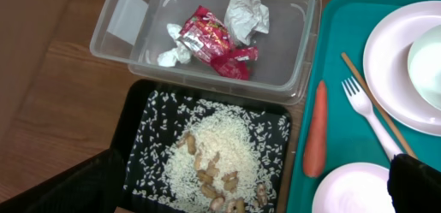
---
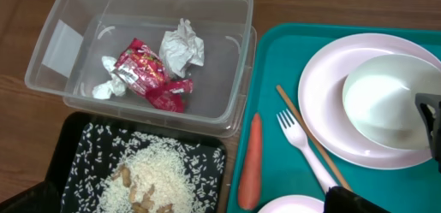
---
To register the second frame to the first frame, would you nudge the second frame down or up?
Up
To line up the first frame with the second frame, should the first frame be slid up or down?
Down
